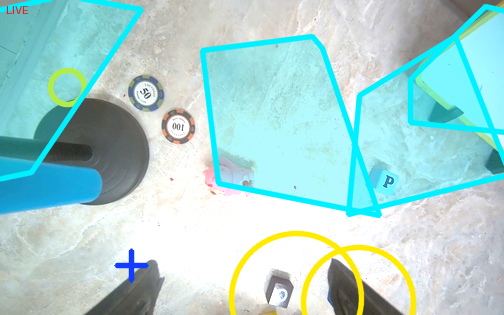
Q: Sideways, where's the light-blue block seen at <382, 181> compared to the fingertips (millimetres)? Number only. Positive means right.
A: 190
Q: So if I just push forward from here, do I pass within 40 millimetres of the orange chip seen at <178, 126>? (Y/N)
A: N
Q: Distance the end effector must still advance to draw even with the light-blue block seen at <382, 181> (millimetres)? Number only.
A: 145
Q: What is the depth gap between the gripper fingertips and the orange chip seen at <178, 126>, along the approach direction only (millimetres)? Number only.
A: 150
